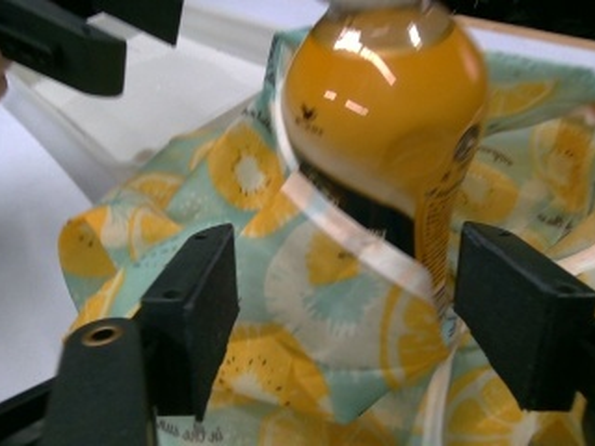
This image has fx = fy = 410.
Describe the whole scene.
Black gripper parts reach in from the edges of the photo toward an orange bottle. The bottle is resting in a bunched-up pale green fabric item printed with yellow and orange fruit slices. A white surface can be seen on the left.
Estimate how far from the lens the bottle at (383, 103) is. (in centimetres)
9.6
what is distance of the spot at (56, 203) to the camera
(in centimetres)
31.3
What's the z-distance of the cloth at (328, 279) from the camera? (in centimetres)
12.8
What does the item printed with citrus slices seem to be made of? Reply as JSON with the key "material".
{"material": "fabric"}
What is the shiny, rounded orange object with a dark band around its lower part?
a bottle
